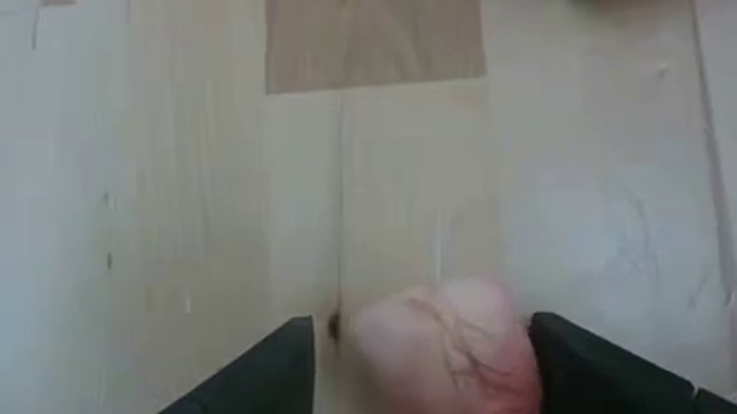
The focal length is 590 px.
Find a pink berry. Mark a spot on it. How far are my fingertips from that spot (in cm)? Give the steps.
Where the fingertips would meet: pixel (426, 337), depth ≈ 10.9 cm
Pink berry: pixel (447, 362), depth ≈ 9.8 cm
Forward = object depth - fingertip depth = 9.8 - 10.9 = -1.1 cm
Right of the fingertips ≈ 0.2 cm
Down from the fingertips ≈ 0.2 cm
Distance = sqrt(forward^2 + right^2 + down^2) = sqrt((-1.1)^2 + 0.2^2 + 0.2^2) = 1.1 cm
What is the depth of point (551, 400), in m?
0.096
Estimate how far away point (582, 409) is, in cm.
8.5
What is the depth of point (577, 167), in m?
0.116
